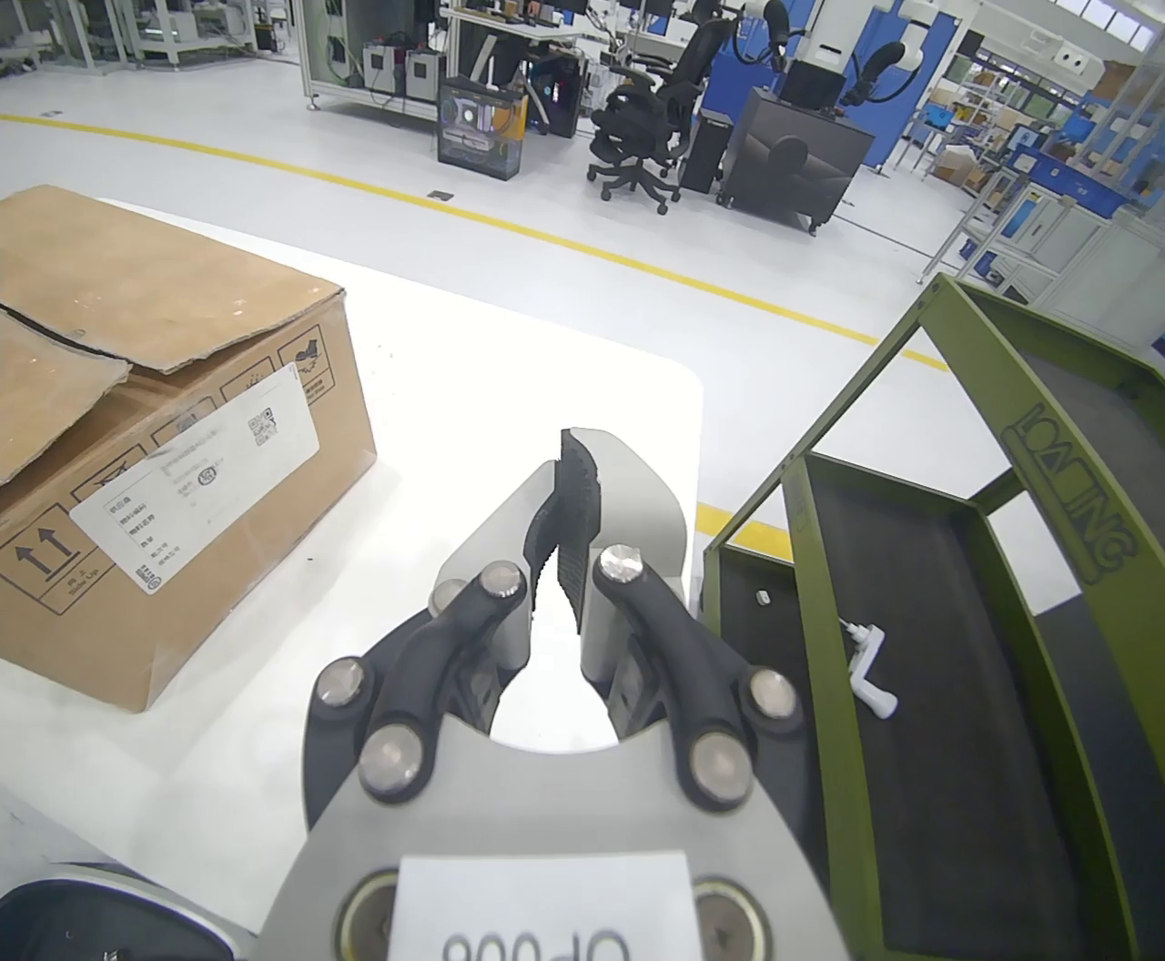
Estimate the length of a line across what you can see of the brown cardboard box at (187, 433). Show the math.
Actual size: about 27.8 cm
Edges: (187, 232), (187, 657)
Size in the image = 657 - 232 = 425 px
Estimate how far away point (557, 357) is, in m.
0.534
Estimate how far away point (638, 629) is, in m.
0.079
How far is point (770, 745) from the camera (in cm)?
6.2
